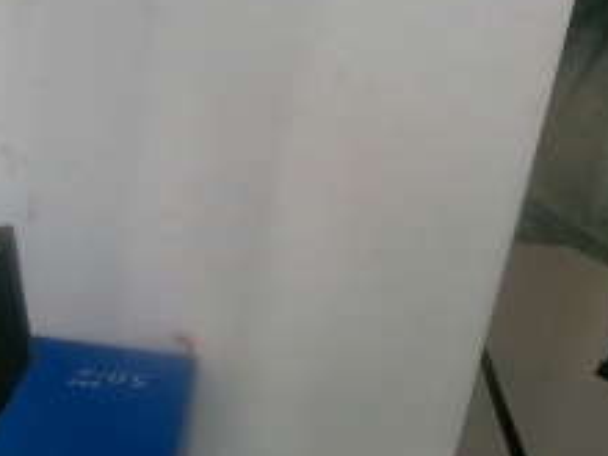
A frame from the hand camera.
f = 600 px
If you stretched a string from the surface at (241, 250) straight to the surface at (371, 89), how long would it be? Use cm. 9.1
I want the one farther from the camera, the surface at (371, 89) or the surface at (543, 399). surface at (543, 399)
What's the depth of the surface at (241, 250) in this frame? Use cm. 27.6
Camera distance of the surface at (186, 189)? Use cm. 26.6
What's the z-distance of the surface at (51, 374) from the camera? Use cm. 25.7
What distance is the surface at (313, 64) from the camera at? Use cm. 25.4
